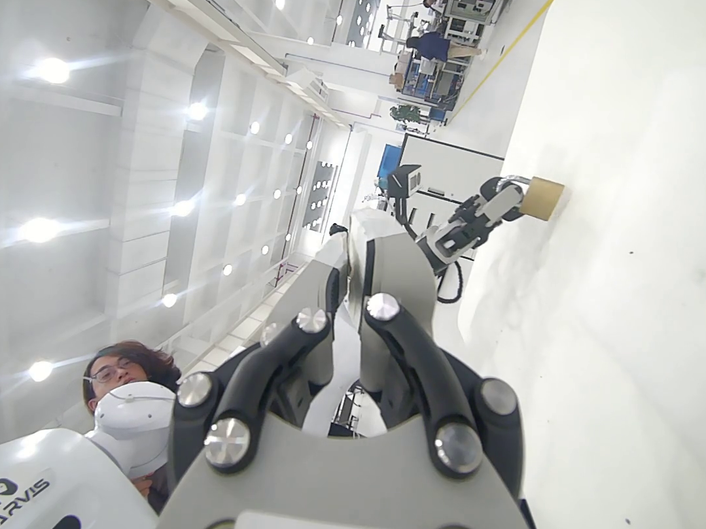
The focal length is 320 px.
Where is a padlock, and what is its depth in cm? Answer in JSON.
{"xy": [546, 198], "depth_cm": 33.3}
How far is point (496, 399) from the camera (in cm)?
6.8
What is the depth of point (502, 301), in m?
0.413
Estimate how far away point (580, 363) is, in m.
0.235
